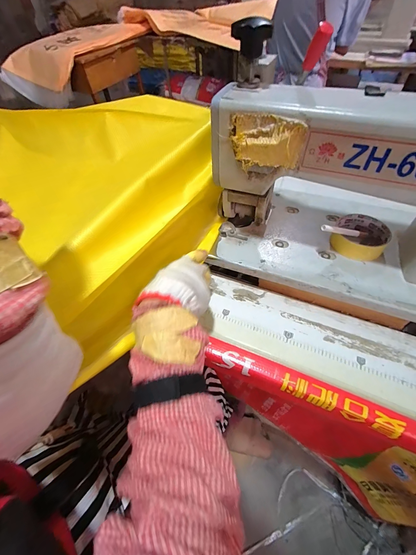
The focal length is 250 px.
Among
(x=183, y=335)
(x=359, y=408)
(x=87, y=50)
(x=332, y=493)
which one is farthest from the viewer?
(x=87, y=50)

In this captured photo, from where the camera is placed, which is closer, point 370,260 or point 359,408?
point 359,408

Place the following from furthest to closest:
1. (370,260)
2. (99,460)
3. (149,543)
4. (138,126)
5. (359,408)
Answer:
(138,126), (370,260), (99,460), (359,408), (149,543)

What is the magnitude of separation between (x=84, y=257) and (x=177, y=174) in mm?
181

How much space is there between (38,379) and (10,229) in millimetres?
86

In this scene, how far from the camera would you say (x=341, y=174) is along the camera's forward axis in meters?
0.294

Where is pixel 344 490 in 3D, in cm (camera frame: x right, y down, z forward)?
(43.5, 67.6, 78.1)

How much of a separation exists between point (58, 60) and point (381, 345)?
7.015 feet

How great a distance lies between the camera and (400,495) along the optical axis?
0.491 metres

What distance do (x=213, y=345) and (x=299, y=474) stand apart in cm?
80.9

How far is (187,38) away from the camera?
1593 mm

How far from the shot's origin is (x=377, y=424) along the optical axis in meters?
0.295

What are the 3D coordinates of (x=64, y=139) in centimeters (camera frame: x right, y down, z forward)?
(-32.0, -30.9, 54.8)

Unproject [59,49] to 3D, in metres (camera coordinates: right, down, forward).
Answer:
(-0.880, -1.350, 1.454)

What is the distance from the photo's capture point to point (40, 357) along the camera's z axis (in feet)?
0.457

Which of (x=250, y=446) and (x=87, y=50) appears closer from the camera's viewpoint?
(x=250, y=446)

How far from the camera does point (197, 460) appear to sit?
7.24 inches

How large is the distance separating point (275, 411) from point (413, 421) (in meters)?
0.394

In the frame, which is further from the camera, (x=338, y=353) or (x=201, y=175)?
(x=201, y=175)

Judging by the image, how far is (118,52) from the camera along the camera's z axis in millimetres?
1610

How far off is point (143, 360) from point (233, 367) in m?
0.154

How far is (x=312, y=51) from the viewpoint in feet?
0.916

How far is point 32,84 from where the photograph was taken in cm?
148.9
